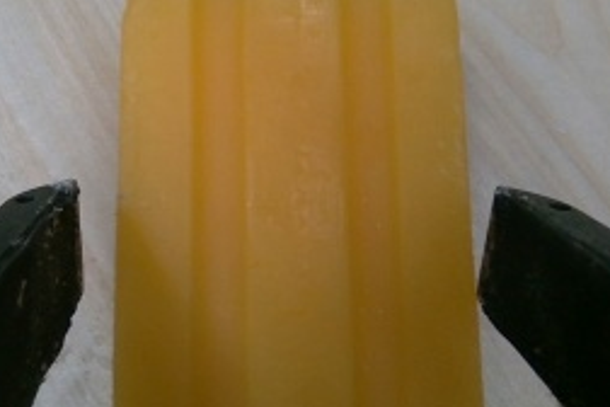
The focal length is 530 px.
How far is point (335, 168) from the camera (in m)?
0.105
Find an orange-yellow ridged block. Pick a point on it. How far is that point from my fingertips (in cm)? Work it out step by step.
Where the fingertips would meet: at (270, 202), depth ≈ 11.2 cm
Orange-yellow ridged block: at (298, 233), depth ≈ 10.3 cm
Ahead = object depth − fingertip depth = 10.3 − 11.2 = -0.9 cm
Right of the fingertips ≈ 0.5 cm
Down from the fingertips ≈ 0.6 cm
Straight-line distance = √(ahead² + right² + down²) = √((-0.9)² + 0.5² + 0.6²) = 1.2 cm
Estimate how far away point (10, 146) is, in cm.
13.5
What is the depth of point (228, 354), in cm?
10.0
